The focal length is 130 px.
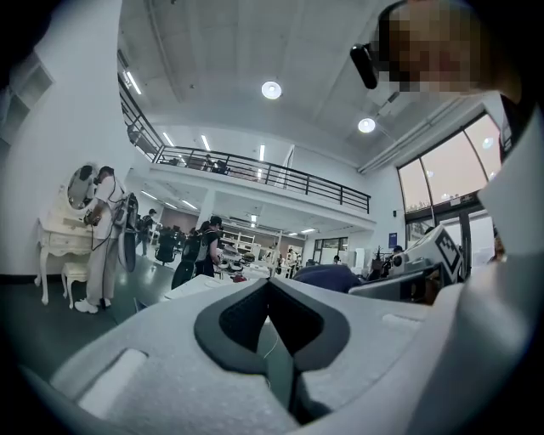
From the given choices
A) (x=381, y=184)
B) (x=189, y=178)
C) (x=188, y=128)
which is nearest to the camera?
(x=189, y=178)

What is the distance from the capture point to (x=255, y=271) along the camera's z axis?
3911 mm

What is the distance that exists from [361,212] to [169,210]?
31.739 feet

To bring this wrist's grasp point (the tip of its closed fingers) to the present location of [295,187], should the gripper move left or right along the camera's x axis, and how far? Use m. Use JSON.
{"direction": "right", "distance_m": 0.775}

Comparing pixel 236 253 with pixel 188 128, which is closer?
pixel 236 253

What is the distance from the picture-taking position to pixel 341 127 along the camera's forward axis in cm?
402.6

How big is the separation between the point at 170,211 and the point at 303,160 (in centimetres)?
783.9

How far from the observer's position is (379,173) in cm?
405.1

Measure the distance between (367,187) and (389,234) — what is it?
226.1cm

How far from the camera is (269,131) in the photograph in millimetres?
4154

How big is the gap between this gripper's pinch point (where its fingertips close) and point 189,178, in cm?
414.2

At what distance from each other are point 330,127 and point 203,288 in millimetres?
5971

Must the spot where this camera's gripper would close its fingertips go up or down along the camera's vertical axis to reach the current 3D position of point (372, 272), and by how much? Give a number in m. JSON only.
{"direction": "down", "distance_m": 1.573}

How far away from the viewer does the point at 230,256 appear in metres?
3.425

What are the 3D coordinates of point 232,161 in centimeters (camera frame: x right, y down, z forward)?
(-121.3, -175.2, 383.4)

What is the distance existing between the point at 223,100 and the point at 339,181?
5515mm

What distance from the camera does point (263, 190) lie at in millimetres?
3472

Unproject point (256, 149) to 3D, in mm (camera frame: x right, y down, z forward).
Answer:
(-724, -3418, 6123)

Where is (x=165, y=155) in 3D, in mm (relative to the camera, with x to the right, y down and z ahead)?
(-3761, -2205, 3573)

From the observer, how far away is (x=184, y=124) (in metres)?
3.856

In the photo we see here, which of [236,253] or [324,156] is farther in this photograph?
[324,156]

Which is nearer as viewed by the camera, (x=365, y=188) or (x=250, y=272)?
(x=250, y=272)

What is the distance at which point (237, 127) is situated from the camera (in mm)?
4040

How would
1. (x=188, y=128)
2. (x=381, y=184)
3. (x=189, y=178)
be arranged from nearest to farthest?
(x=189, y=178), (x=381, y=184), (x=188, y=128)

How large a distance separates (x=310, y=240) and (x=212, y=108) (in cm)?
781.4

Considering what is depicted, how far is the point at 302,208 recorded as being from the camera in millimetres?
3593

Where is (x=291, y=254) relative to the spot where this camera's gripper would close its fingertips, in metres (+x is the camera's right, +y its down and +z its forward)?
(0.952, 1.717, 5.662)
